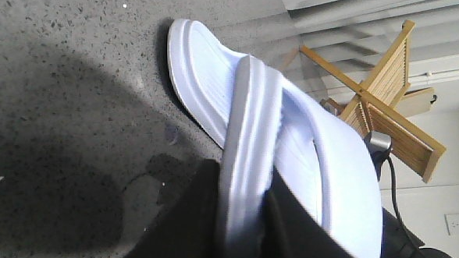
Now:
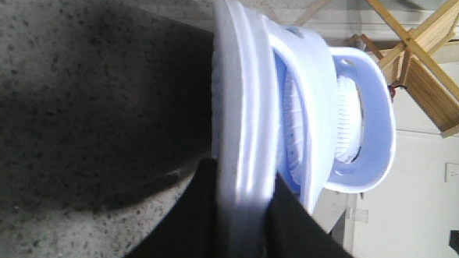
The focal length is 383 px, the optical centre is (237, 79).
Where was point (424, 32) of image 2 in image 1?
[374, 82]
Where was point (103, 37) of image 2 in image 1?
[61, 73]
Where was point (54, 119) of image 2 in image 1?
[27, 126]
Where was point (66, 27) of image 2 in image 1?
[34, 65]
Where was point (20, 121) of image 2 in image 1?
[4, 123]
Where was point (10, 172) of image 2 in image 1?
out of view
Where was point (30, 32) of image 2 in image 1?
[9, 65]
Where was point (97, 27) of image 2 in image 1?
[56, 67]
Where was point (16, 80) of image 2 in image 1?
[0, 96]
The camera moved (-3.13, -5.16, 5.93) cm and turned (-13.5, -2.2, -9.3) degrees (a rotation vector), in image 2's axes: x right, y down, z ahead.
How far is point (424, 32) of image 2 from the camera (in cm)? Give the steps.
Same point in image 1: (374, 82)
Lens distortion: small
Corrected for the turn = (374, 82) rotated by (13.5, 2.2, 9.3) degrees = (399, 14)
Parallax in x = 399 - 424 = -25 px
Pixels from centre = 399 - 237 = 162 px
Depth = (focal length * move right - pixels from centre * move ahead) / parallax = (383 * (-3.13) - 162 * 5.93) / (-25) = (-1198.79 - 960.66) / (-25) = -2159.45 / (-25) = 86.4 cm
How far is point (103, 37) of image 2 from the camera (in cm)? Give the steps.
Same point in image 1: (61, 73)
Lens distortion: small
Corrected for the turn = (61, 73) rotated by (13.5, 2.2, 9.3) degrees = (83, -46)
Parallax in y = -46 - 37 = -83 px
Pixels from centre = -46 - 79 = -125 px
Depth = (focal length * move down - pixels from centre * move ahead) / parallax = (383 * (-5.16) - (-125) * 5.93) / (-83) = (-1976.28 - (-741.25)) / (-83) = -1235.03 / (-83) = 14.9 cm
